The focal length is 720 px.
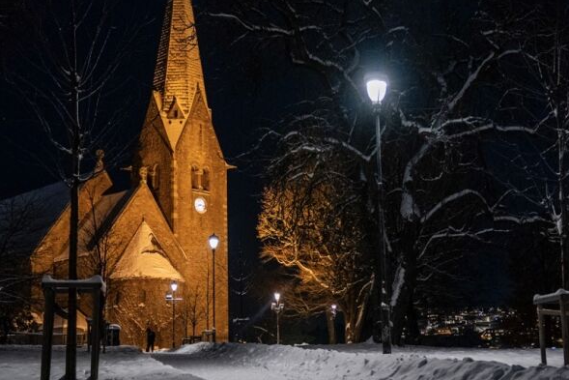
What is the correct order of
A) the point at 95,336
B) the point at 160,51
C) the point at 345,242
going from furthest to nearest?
the point at 160,51 → the point at 345,242 → the point at 95,336

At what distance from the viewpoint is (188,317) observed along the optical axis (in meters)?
57.4

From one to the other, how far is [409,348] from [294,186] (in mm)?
6623

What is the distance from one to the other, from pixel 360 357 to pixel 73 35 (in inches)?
311

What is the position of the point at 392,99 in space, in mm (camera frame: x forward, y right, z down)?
(21526, 3242, -2719)

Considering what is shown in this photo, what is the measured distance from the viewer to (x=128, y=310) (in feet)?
167

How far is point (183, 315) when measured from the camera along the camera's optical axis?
186 feet

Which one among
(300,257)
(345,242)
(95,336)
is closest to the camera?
(95,336)

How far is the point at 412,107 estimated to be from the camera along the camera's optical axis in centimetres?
2321

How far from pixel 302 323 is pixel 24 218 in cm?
3169

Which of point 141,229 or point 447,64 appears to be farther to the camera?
point 141,229

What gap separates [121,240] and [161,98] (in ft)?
54.7

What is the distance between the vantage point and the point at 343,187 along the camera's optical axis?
935 inches

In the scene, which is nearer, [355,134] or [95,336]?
[95,336]

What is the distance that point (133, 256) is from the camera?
55.0 metres

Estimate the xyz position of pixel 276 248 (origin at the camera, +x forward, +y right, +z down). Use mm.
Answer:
(37970, -396, 3092)

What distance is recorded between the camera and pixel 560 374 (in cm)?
863

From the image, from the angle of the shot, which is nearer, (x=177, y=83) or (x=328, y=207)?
(x=328, y=207)

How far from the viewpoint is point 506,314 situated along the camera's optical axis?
48637mm

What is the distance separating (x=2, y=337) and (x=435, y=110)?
27668mm

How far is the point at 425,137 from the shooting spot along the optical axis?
70.4ft

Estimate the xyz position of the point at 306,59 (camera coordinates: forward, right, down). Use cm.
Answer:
(2230, 69, -403)

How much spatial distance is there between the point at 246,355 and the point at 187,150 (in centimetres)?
4484
